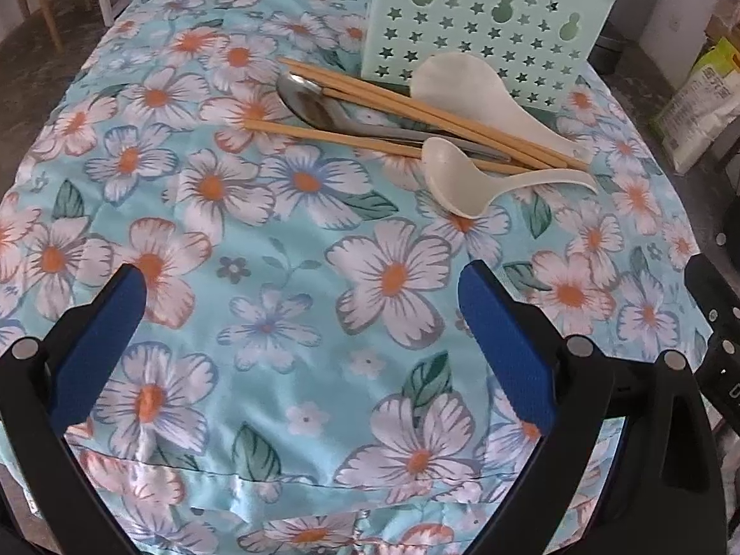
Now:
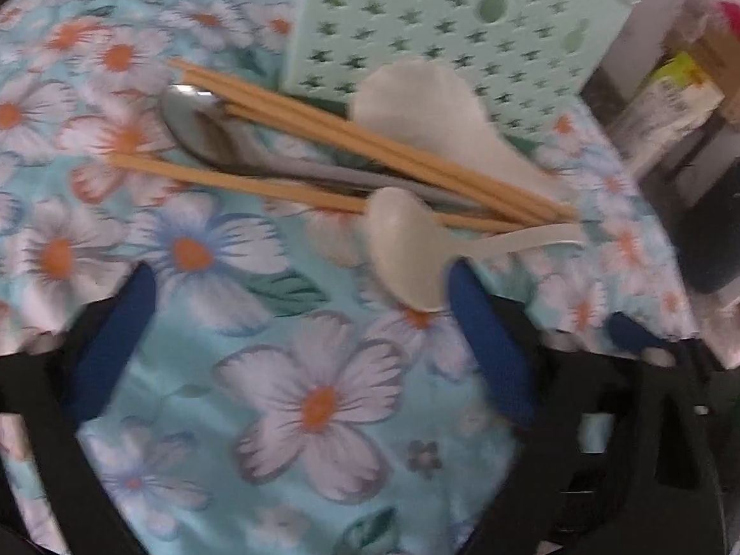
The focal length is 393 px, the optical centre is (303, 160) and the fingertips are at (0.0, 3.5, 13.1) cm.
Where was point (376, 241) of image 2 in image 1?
[430, 174]
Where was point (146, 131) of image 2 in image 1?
[267, 106]
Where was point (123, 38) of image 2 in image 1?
[239, 43]
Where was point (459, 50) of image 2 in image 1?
[482, 43]
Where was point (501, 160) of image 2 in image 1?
[525, 125]
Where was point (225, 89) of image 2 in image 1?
[321, 77]
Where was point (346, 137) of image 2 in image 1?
[408, 109]
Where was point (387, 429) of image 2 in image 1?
[440, 296]
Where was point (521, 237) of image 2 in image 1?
[536, 176]
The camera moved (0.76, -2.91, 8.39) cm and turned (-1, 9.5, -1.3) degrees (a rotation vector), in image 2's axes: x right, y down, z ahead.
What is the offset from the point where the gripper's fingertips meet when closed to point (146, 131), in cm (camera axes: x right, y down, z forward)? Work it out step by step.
Match in image 1: (267, 106)
Lens distortion: too large to triangulate
Depth by eye ≈ 18.3 cm
Right of the camera ≈ -7.7 cm
Down from the camera ≈ -1.4 cm
Offset = (right, down, depth) - fingertips = (-7.7, -1.4, 18.3) - (0.0, 3.5, 13.1) = (-7.7, -4.9, 5.2) cm
Would the fingertips close on that exact spot? no
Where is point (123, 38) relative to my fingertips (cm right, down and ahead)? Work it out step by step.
Match in image 1: (239, 43)
Lens distortion: too large to triangulate
Depth by eye ≈ 21.1 cm
Right of the camera ≈ -10.8 cm
Down from the camera ≈ -7.3 cm
Offset = (right, down, depth) - fingertips = (-10.8, -7.3, 21.1) - (0.0, 3.5, 13.1) = (-10.8, -10.8, 8.0) cm
Would the fingertips close on that exact spot? no
